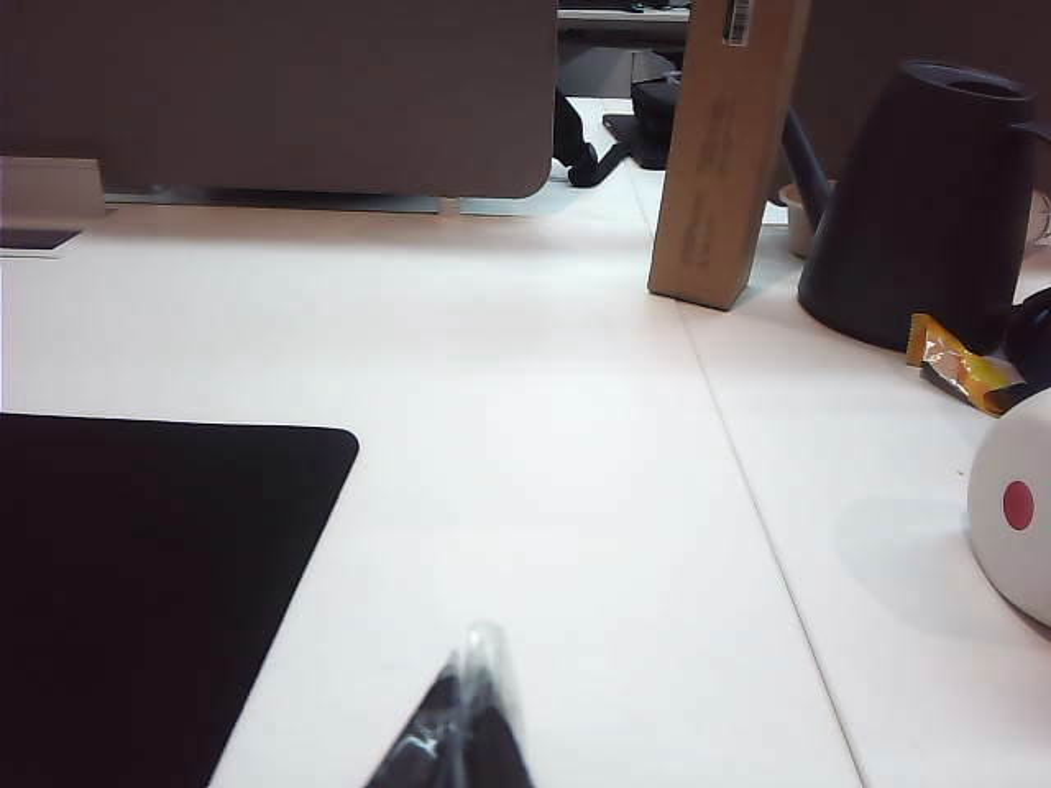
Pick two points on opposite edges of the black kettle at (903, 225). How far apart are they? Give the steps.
True span ≈ 19.0 cm
Edge pixels: (885, 345), (928, 61)
Span in pixels = √((928 − 885)² + (345 − 61)²) = 287 px
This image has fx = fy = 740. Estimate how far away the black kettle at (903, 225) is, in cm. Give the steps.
Distance from the camera = focal length × true span / span in pixels = 740 × 19.0 / 287 = 49.0 cm
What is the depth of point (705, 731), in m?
0.259
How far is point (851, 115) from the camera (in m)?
0.700
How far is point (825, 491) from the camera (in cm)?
38.0
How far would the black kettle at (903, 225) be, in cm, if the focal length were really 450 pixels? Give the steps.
Distance from the camera = focal length × true span / span in pixels = 450 × 19.0 / 287 = 29.8 cm
